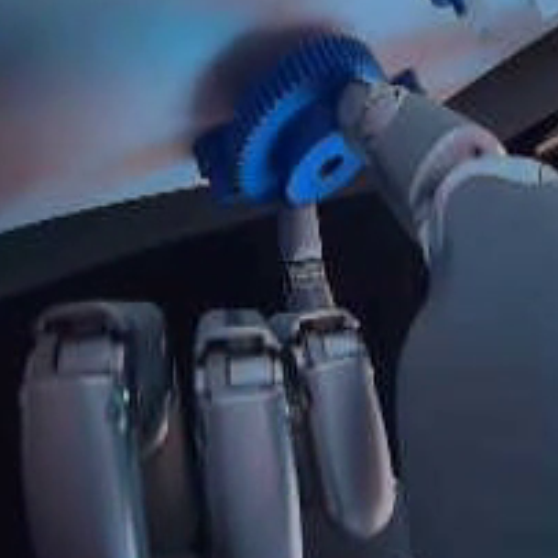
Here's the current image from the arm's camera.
Q: farther from camera: the point at [103, 31] or the point at [141, 111]?
a: the point at [141, 111]
b: the point at [103, 31]
A: a: the point at [141, 111]
Q: Based on this photo, what's the distance between the point at [246, 12] and the point at [501, 9]?
a: 0.118 metres
b: 0.056 metres
c: 0.246 metres
d: 0.027 metres
A: a: 0.118 metres
Q: I need to know which is nearer the camera, the point at [226, 56] or the point at [221, 130].
a: the point at [226, 56]
b: the point at [221, 130]
A: a: the point at [226, 56]
Q: Compute the depth of the point at [254, 6] in camera coordinates.
a: 0.012 metres
b: 0.024 metres
c: 0.092 metres
d: 0.047 metres
A: c: 0.092 metres
Q: Tell me the distance from the viewpoint to the point at [501, 9].
a: 0.127 metres
b: 0.047 metres
c: 0.210 metres
d: 0.077 metres
A: a: 0.127 metres
Q: Where along the depth axis is the point at [246, 12], counting from the camera?
a: 0.169 metres
b: 0.051 metres
c: 0.093 metres
d: 0.028 metres
A: c: 0.093 metres
